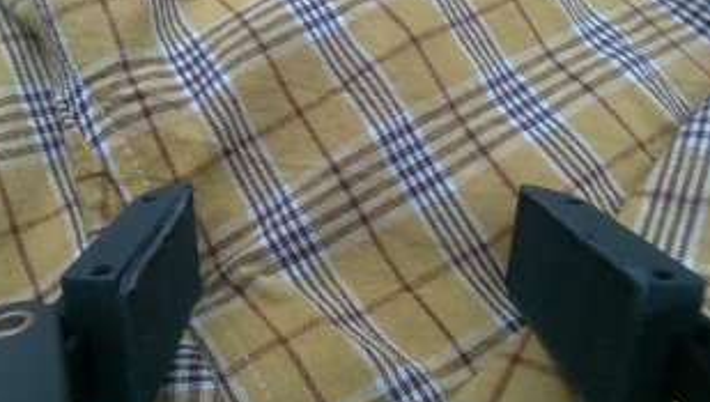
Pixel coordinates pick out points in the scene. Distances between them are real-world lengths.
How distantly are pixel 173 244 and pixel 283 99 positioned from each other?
0.043 meters

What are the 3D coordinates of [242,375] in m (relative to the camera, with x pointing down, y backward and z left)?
(0.029, -0.084, 0.019)

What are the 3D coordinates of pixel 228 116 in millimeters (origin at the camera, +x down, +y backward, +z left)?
(-18, -103, 27)

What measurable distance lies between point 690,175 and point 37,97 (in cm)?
14.2

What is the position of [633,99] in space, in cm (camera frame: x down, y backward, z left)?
(-2.5, -12.9, -6.9)

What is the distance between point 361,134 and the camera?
0.350 feet

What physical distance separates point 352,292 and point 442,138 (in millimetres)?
39

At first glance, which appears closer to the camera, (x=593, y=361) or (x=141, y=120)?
(x=593, y=361)

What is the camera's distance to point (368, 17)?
0.118 m

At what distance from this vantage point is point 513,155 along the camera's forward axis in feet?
0.367

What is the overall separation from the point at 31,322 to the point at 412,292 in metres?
0.064

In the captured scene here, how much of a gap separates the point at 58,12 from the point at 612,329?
0.121 metres

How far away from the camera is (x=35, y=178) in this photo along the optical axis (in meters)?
0.094

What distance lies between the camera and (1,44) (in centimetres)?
11.2

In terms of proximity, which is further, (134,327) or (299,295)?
(299,295)

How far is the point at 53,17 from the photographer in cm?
10.3

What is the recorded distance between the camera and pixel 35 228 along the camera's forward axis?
3.56 inches

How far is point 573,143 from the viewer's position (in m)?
0.117

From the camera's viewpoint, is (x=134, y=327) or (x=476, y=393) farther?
(x=476, y=393)

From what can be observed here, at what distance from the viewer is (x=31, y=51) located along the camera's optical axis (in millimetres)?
112
